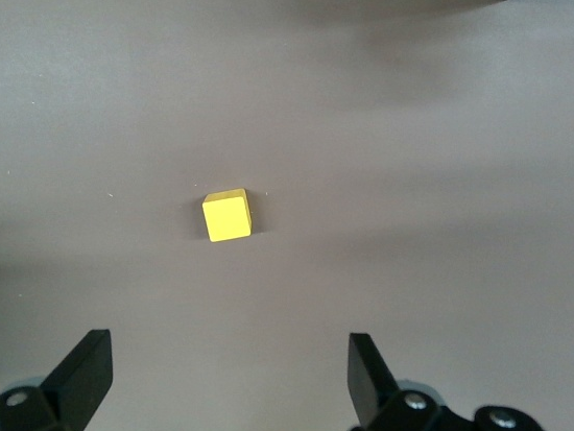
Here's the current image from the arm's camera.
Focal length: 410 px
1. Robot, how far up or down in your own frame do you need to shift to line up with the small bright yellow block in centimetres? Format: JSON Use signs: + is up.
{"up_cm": 0.8}
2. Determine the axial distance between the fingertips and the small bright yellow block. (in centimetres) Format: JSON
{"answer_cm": 31.3}
